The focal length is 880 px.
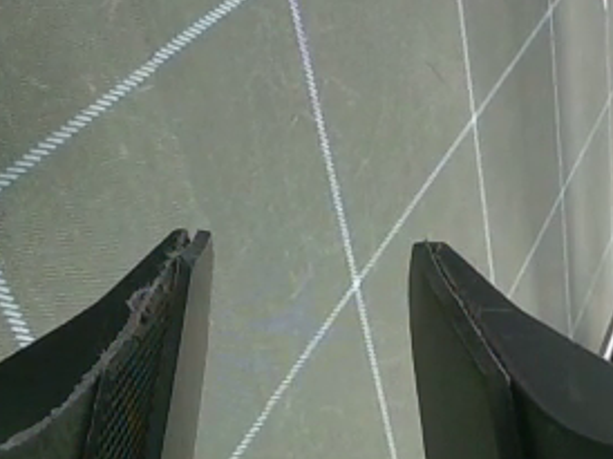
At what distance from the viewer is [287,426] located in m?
0.26

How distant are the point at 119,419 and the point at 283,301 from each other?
0.16 meters

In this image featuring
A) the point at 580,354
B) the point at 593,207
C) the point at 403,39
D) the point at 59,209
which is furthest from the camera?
the point at 593,207

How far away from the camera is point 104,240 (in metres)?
0.18

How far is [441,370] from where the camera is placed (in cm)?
11.1

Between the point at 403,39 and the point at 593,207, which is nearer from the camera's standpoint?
the point at 403,39

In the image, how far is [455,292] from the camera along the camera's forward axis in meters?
0.11

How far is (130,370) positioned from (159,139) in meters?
0.11

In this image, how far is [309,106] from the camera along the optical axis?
24.3 centimetres

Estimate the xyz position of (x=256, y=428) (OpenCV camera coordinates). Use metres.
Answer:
(-0.014, 0.054, 0.246)

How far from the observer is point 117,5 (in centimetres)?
17.5

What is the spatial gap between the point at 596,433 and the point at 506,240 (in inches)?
13.80

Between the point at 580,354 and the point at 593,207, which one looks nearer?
the point at 580,354

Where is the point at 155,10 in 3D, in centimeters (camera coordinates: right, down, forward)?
(-3.2, -4.7, 18.4)

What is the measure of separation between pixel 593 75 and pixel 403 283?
0.837ft

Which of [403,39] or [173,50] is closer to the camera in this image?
[173,50]

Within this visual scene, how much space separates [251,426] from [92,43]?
0.12 meters

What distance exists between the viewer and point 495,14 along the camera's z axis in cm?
35.2

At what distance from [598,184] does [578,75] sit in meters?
0.10

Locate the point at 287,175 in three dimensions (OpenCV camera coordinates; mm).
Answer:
(-5, -15, 239)

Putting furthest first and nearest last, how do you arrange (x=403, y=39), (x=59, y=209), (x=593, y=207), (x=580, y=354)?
(x=593, y=207), (x=403, y=39), (x=59, y=209), (x=580, y=354)

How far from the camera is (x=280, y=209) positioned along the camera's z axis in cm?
23.9

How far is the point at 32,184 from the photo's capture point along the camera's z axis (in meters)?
0.17
